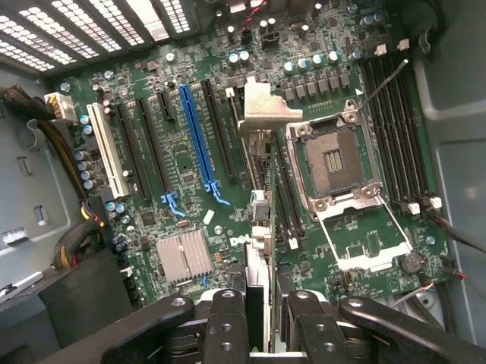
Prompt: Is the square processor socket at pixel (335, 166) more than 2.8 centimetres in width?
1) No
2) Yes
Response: 2

